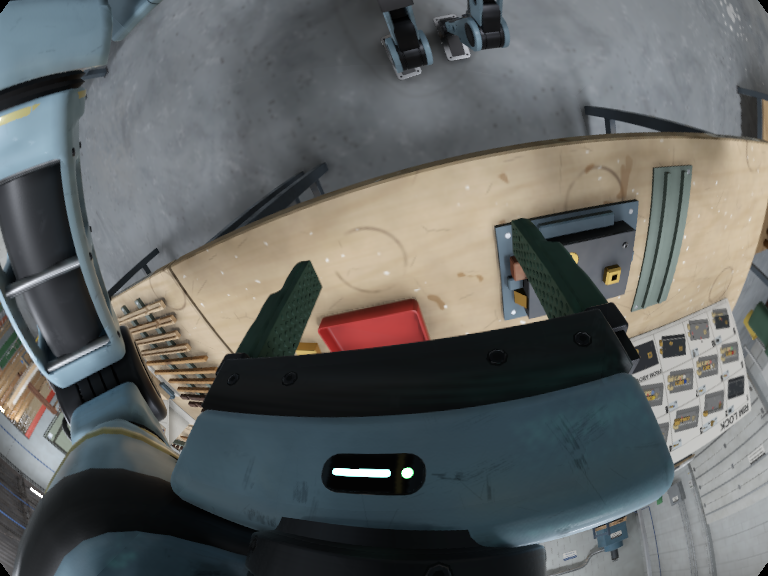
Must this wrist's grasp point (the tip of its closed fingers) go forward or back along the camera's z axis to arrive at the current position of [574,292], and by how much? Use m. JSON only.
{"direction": "back", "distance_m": 0.071}

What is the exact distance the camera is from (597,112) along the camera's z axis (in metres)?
0.750

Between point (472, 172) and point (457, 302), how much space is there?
0.191 metres

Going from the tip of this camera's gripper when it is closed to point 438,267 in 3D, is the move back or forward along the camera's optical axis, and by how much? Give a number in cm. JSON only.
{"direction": "forward", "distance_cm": 22.8}

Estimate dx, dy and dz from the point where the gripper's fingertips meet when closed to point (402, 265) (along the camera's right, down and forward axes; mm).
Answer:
(11, -12, 231)

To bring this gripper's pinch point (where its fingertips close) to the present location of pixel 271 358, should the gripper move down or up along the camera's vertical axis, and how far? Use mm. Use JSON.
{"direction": "down", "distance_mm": 38}

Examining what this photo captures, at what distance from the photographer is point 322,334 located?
43.8 centimetres

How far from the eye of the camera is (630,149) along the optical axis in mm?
241

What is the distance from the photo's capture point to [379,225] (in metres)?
0.350

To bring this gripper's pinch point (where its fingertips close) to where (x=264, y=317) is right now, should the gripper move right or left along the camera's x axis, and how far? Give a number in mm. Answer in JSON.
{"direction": "left", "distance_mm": 68}

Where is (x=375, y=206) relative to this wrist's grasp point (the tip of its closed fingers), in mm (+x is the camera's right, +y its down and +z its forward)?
(-24, -81, 184)

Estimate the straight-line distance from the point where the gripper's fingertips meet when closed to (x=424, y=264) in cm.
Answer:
23.1

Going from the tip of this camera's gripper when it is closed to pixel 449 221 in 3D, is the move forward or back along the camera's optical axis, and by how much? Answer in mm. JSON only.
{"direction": "forward", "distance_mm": 187}

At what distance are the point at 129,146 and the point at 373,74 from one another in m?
1.443

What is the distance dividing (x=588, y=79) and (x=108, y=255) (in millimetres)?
3235

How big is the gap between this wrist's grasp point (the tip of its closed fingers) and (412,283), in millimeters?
248

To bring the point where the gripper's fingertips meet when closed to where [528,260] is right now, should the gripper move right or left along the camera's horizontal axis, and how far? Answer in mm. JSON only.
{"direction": "right", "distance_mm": 51}

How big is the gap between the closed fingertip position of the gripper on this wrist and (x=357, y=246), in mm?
228

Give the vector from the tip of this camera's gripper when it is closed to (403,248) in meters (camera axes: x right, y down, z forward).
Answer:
(0.011, -0.033, 0.215)

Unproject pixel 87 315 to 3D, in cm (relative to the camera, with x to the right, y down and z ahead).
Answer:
(-20.3, 1.9, 11.8)
